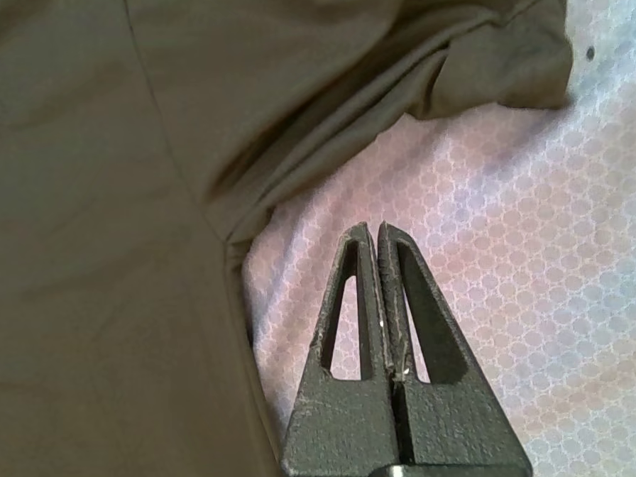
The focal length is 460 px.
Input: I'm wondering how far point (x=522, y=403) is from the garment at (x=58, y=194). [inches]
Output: 10.8
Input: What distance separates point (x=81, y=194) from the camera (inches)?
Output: 10.5
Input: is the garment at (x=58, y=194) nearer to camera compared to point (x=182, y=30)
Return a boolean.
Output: False
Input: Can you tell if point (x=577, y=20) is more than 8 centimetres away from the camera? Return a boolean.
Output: True
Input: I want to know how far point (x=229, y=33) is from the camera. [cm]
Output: 22.9
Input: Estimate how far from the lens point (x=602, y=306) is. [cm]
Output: 19.2
